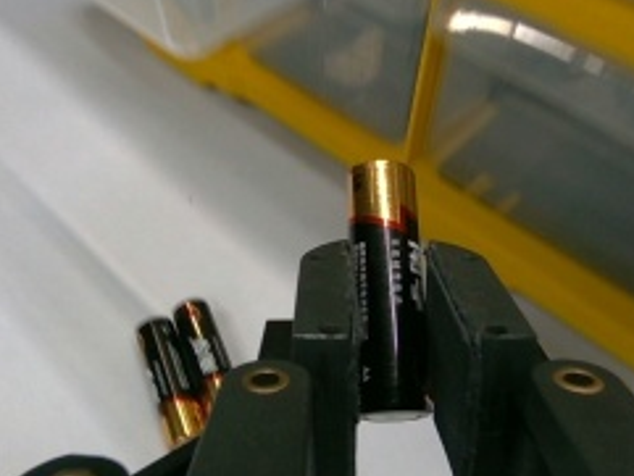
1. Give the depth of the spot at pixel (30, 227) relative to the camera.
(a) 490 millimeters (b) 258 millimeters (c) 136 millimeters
(b)
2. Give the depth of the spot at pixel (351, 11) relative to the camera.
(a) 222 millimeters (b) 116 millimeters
(a)
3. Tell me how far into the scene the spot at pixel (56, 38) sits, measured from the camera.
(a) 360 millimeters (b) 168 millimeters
(a)
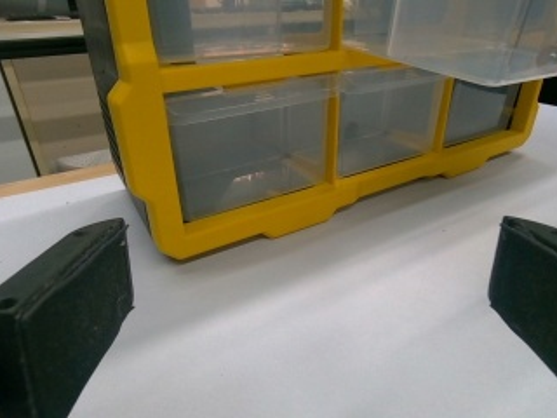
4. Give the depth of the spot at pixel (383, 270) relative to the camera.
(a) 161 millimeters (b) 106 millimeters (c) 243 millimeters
(c)
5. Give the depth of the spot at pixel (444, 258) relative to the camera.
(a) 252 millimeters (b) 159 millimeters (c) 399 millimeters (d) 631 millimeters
(a)
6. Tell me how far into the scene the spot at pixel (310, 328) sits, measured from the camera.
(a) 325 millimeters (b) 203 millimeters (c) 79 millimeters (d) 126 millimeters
(b)
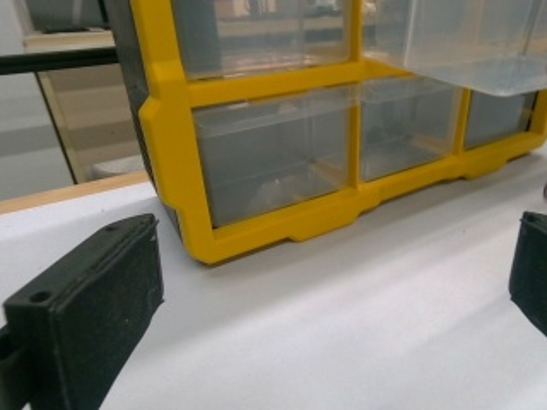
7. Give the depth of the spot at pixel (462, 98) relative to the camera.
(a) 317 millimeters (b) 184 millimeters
(a)
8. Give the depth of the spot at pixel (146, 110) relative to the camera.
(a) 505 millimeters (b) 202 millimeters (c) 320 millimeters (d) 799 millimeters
(b)
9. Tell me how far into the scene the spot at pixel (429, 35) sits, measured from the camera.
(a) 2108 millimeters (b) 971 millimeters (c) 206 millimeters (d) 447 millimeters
(c)
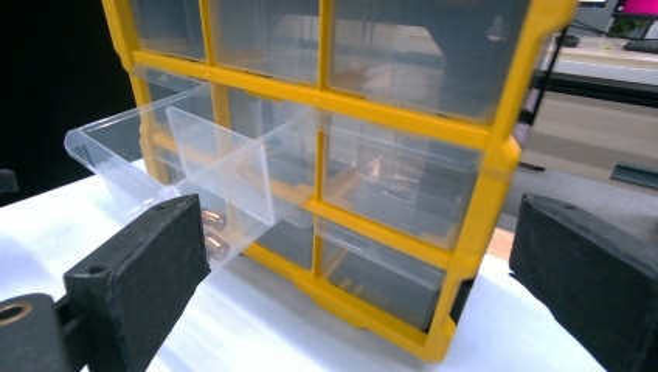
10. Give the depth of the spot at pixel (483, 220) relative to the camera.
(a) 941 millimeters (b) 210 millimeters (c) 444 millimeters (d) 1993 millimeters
(b)
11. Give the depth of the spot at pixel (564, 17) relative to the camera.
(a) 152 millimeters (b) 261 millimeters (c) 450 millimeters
(a)
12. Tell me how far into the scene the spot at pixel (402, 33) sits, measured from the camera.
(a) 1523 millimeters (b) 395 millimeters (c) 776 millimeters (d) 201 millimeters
(d)
